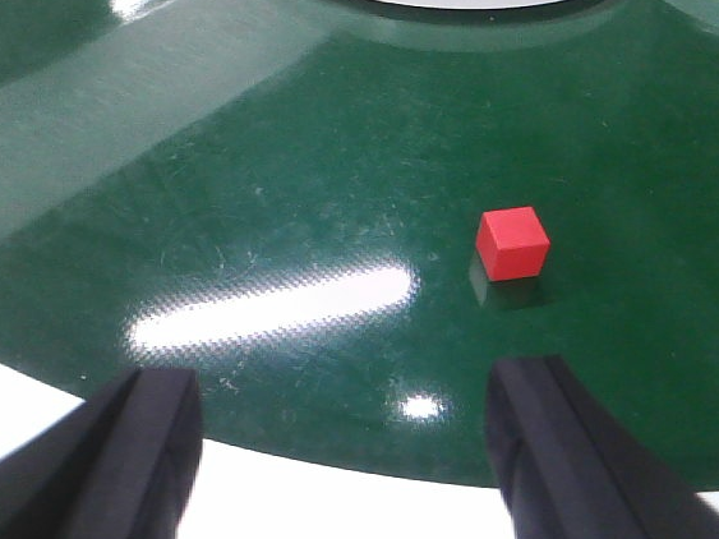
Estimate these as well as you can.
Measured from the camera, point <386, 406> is 382 millimeters away.
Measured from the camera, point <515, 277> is 438 millimeters away.
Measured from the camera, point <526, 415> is 98 millimeters away.
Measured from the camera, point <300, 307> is 425 millimeters away.
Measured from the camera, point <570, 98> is 563 millimeters away.
